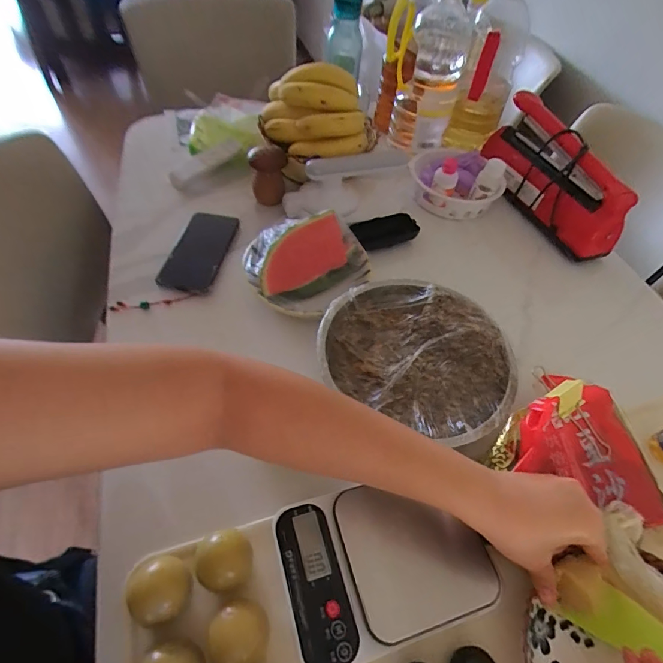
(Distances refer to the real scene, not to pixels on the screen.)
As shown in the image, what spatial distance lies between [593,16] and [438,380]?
4.178 feet

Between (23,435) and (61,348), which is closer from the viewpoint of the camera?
(23,435)

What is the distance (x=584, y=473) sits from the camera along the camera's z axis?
37.8 centimetres

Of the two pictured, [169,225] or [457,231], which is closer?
[169,225]

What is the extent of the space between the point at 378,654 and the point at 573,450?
247 mm

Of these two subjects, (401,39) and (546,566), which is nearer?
(546,566)

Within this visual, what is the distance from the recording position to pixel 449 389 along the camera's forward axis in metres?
0.44

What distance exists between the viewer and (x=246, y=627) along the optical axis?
0.32 meters

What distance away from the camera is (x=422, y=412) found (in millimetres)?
424

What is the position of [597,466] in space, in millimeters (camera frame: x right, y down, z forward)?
(248, 126, 383)

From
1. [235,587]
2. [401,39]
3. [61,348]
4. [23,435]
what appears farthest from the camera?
[401,39]

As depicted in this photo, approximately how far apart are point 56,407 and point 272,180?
1.785 feet

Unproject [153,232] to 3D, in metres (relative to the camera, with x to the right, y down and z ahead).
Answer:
(-0.270, -0.151, 0.623)

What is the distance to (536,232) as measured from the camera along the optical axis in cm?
66.4

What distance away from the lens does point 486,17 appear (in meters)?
0.65

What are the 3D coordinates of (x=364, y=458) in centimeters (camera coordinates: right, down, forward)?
(2.5, 9.8, 31.6)

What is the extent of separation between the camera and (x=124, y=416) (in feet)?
0.85

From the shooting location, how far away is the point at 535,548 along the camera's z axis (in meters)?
0.31

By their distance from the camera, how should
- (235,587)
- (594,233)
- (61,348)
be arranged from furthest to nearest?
(594,233)
(235,587)
(61,348)

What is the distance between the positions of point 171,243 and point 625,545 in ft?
2.09

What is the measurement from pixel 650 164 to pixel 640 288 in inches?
10.37

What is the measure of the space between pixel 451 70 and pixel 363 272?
353mm

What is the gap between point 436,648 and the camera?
1.098 ft
